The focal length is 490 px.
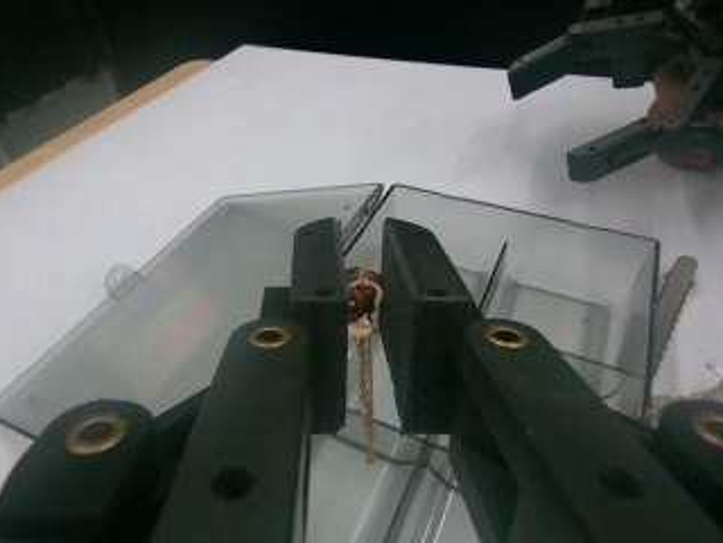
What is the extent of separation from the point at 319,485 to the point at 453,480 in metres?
0.050

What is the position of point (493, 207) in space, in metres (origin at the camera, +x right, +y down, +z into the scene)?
(0.062, -0.031, 0.239)

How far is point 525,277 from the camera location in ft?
0.841

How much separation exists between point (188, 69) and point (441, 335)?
0.584 m

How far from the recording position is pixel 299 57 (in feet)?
1.741

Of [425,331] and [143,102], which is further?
[143,102]

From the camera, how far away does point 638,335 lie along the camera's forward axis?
0.195 meters

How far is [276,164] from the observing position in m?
0.365

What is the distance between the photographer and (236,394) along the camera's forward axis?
0.060 m

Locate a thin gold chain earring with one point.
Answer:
(364,340)

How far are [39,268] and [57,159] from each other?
143 millimetres

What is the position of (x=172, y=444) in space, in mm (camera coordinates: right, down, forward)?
(-25, 23, 64)

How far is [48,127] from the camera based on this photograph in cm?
192.1

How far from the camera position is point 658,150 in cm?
26.0

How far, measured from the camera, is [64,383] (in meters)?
0.223

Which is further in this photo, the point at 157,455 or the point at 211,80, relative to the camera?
the point at 211,80

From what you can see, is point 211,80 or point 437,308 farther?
point 211,80

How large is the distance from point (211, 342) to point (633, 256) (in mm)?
200
